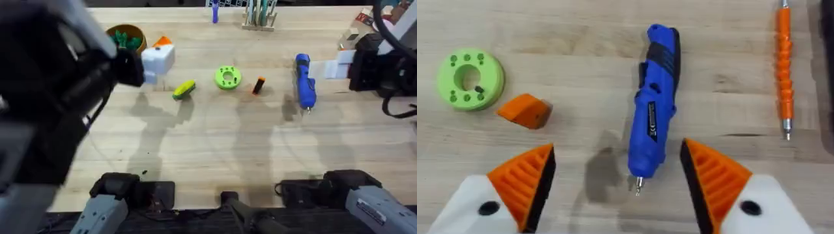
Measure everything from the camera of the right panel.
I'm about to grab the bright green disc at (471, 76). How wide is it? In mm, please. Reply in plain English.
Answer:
The true width of the bright green disc at (471, 76) is 92 mm.
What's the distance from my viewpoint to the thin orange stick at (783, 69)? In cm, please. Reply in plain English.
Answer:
Seen from the camera, the thin orange stick at (783, 69) lies at a depth of 38.3 cm.
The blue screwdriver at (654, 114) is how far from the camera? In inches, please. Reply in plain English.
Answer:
The blue screwdriver at (654, 114) appears at a camera distance of 13.8 in.
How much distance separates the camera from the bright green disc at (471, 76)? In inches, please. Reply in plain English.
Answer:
The camera sees the bright green disc at (471, 76) at a depth of 16.0 in.
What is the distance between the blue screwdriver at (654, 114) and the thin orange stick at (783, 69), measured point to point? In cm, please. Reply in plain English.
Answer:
Measured point to point, the blue screwdriver at (654, 114) and the thin orange stick at (783, 69) are 19.6 cm apart.
